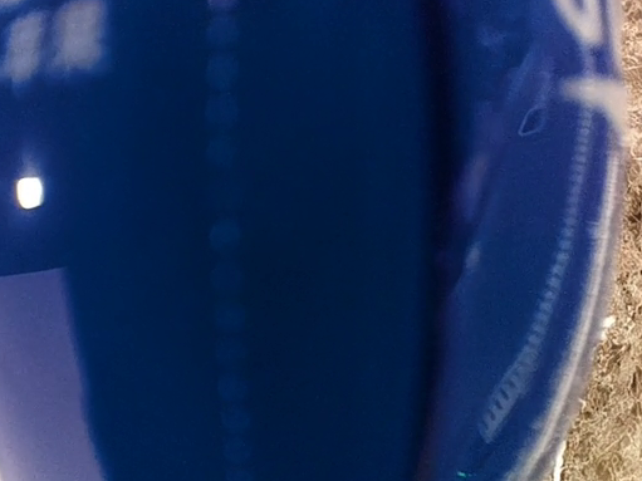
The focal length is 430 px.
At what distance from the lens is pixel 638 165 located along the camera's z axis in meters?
0.258

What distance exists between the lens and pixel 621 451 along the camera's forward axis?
0.202 m

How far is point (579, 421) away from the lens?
230 millimetres

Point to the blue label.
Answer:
[270,243]

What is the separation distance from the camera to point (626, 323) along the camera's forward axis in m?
0.233

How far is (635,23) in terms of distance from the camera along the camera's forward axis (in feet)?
0.935

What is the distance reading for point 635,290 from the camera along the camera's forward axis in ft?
0.772

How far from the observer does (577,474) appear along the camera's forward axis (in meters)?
0.216
